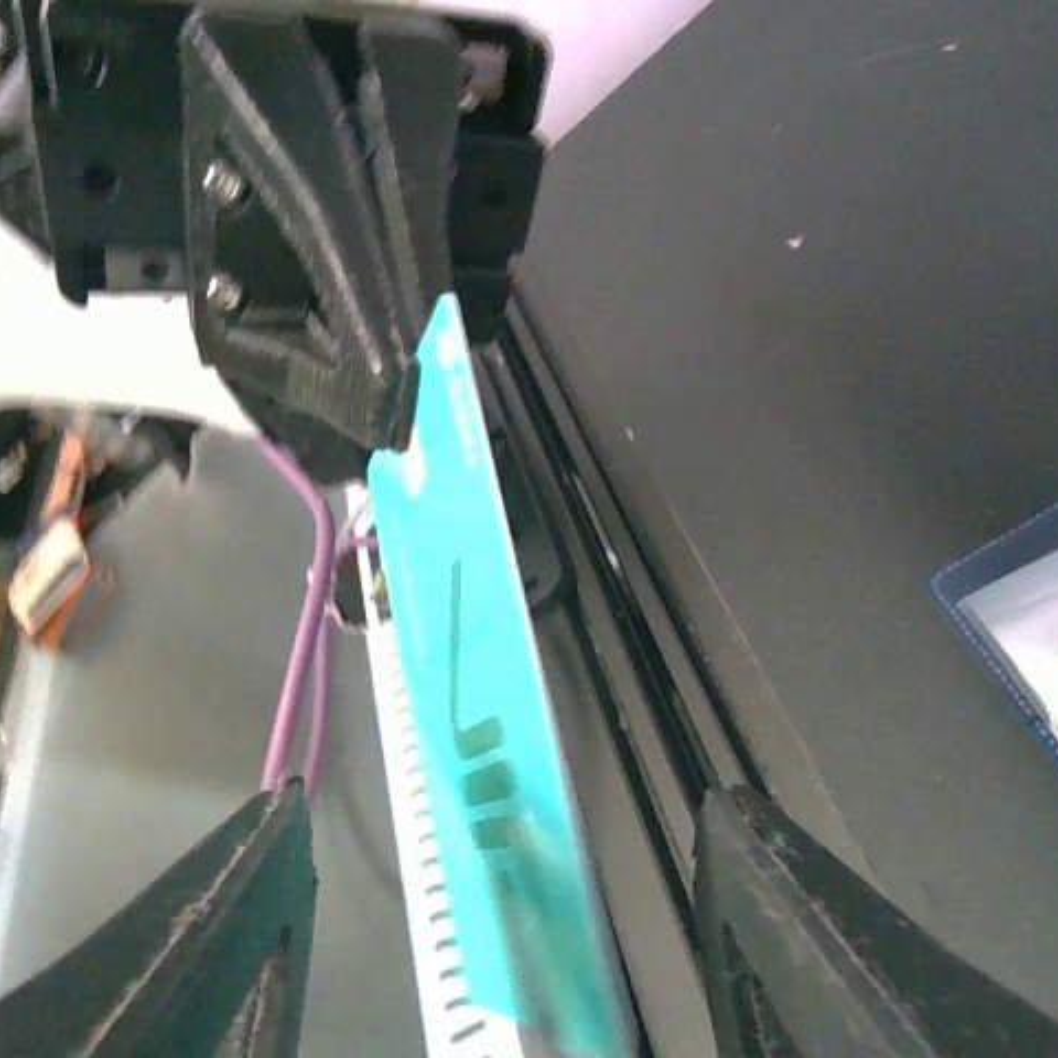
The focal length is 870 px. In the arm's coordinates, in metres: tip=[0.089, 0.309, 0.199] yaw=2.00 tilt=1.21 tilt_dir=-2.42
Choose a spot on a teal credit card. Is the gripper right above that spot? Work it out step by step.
Teal credit card: at (530, 926)
Spot straight below the gripper: (518, 837)
Error right in the picture ≈ -0.004 m
Error up in the picture ≈ -0.007 m
Picture right, in the arm's axes = (cos(yaw), sin(yaw)) = (cos(2.00), sin(2.00)) = (-0.416, 0.909)
Picture up, in the arm's axes = (-sin(yaw), cos(yaw)) = (-0.909, -0.416)
Move = error right × picture right + error up × picture up = -0.004 × (-0.416, 0.909) + (-0.007) × (-0.909, -0.416) = (0.008, -0.001) m
Target = tip + move = (0.089, 0.309) + (0.008, -0.001) = (0.097, 0.308) m
Distance to move = √(0.008² + (-0.001)²) = 0.008 m
Lined up (within 0.02 m)? 0.008 < 0.02, so yes
